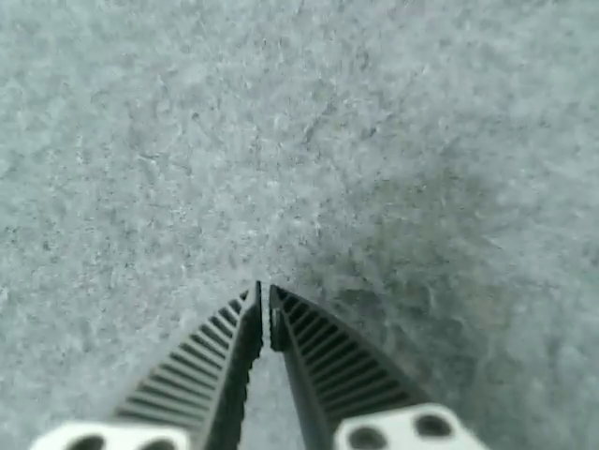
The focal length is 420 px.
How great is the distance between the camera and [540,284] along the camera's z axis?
17.2cm

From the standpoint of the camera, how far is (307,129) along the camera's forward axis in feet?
0.69

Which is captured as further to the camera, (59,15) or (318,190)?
(59,15)

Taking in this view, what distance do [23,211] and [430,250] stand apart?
191 millimetres

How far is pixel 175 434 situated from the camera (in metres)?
0.07

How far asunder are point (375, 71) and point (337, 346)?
6.34 inches

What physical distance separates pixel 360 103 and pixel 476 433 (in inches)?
5.99

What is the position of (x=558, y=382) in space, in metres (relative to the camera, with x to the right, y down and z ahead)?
(0.098, 0.058, 0.160)

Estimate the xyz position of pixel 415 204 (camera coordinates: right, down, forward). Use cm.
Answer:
(5.2, -1.0, 18.9)

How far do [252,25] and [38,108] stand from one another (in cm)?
12.5

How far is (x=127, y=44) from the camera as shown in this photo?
0.24 m

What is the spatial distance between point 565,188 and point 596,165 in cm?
1.9

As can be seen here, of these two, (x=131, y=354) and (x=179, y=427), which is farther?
(x=131, y=354)

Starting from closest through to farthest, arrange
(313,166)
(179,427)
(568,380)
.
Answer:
(179,427) → (568,380) → (313,166)

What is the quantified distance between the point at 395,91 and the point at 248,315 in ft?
0.48

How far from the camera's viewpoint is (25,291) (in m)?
0.19

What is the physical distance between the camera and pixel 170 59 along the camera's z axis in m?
0.23

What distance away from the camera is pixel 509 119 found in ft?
0.66

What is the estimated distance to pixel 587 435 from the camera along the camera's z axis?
6.01 inches

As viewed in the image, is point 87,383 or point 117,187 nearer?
point 87,383

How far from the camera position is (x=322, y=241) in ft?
0.61

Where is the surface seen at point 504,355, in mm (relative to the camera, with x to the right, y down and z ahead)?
(80, 50, 164)

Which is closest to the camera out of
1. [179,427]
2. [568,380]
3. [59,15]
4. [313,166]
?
[179,427]
